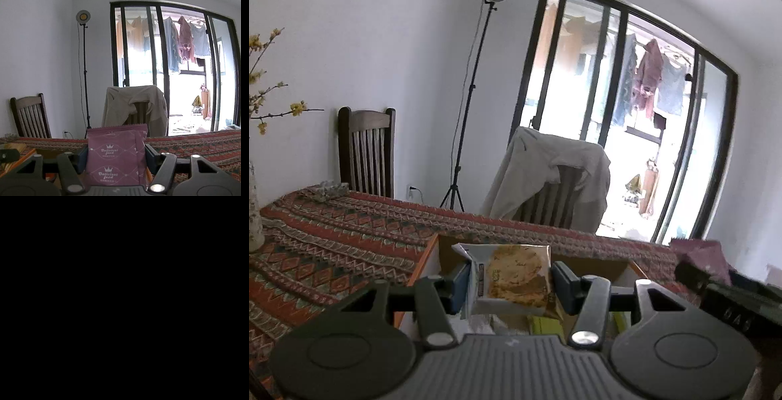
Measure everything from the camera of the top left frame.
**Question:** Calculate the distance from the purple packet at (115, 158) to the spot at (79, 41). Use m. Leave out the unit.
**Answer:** 2.01

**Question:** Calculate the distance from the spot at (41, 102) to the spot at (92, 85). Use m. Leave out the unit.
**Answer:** 0.88

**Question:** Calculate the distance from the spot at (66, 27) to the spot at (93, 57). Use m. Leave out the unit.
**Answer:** 0.60

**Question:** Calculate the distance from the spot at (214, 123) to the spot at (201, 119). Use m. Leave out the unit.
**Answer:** 1.33

